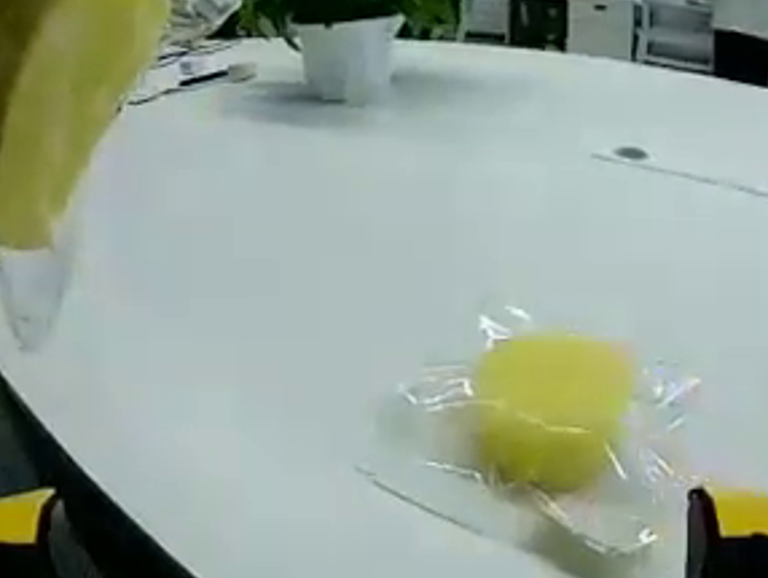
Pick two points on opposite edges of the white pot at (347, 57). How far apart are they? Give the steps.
Actual size ≈ 13.0 cm
Edge pixels: (304, 66), (390, 59)
Size in pixels = sqrt((390 - 304)^2 + (66 - 59)^2) = 86 px
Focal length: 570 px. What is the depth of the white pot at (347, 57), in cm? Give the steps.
Distance from the camera = focal length * actual size / size in pixels = 570 * 13.0 / 86 = 86.2 cm
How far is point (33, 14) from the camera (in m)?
0.120
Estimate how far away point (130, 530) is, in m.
0.240
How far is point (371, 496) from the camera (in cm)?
25.1
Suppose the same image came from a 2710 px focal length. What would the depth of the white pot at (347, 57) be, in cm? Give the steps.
Distance from the camera = focal length * actual size / size in pixels = 2710 * 13.0 / 86 = 409.7 cm
